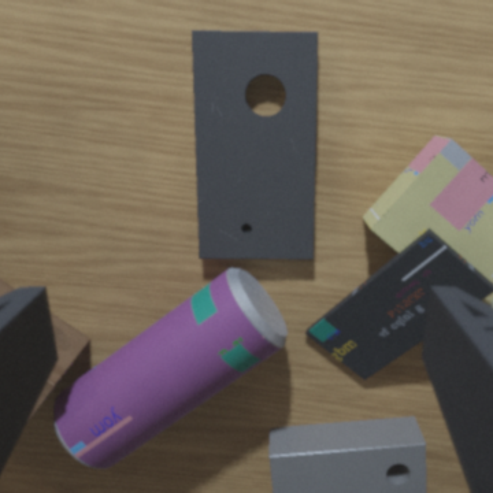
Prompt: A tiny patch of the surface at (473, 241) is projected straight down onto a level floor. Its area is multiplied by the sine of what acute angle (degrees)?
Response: approx. 90°

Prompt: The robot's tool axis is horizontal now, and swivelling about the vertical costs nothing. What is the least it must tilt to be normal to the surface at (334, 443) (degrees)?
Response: approx. 0°

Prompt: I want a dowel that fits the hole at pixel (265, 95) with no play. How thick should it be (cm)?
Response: approx. 2.2 cm

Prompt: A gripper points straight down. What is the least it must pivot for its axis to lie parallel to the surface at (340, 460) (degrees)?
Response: approx. 90°

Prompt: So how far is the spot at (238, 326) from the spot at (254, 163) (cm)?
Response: approx. 8.9 cm

